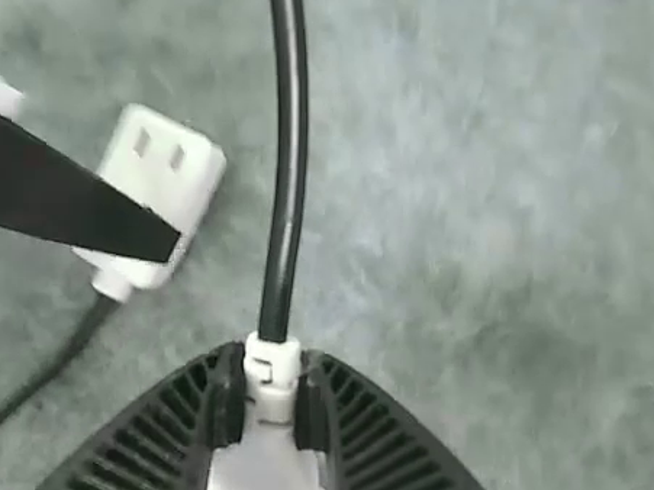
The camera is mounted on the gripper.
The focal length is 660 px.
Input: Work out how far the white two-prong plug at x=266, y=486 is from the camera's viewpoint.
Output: ~13 centimeters
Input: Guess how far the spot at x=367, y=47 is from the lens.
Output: ~23 centimeters
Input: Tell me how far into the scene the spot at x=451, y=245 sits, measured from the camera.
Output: ~22 centimeters
